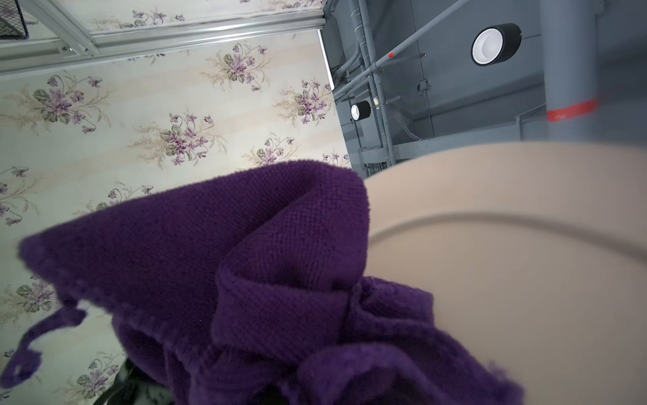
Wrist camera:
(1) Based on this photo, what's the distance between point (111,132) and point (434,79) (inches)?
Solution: 115.4 in.
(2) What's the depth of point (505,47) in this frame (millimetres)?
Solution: 1167 mm.
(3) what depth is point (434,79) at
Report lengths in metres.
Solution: 2.561 m.
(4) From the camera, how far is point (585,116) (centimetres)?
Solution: 106.7 cm.
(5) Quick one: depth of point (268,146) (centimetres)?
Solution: 65.9 cm.
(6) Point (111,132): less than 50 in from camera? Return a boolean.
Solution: True
